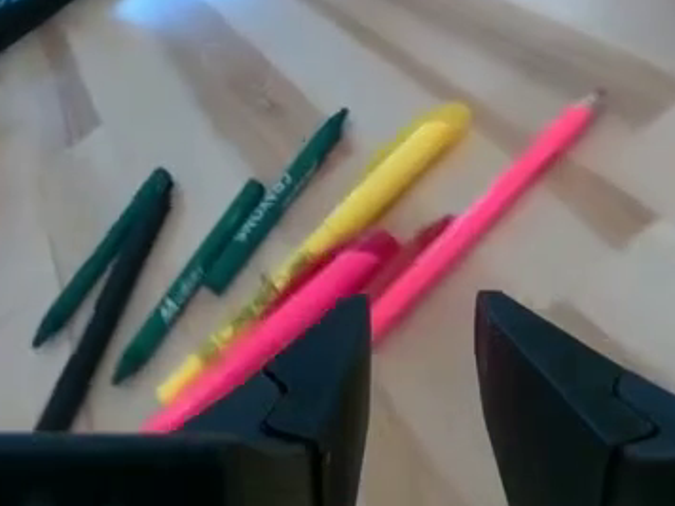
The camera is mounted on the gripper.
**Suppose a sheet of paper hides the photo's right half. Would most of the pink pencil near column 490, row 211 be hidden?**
yes

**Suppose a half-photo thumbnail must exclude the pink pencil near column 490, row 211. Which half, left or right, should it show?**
left

